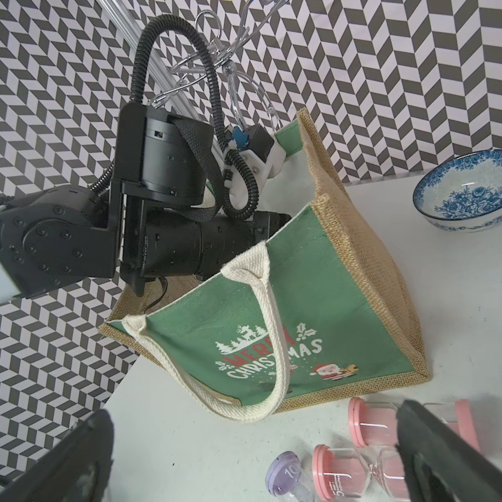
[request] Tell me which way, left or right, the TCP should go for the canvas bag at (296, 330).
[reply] Right.
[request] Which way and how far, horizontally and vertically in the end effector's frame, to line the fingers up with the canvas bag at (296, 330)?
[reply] Right by 2.1 in, down by 3.1 in.
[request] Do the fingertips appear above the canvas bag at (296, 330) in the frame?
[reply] No.
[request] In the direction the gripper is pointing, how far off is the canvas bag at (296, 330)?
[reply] Roughly 5.5 in.
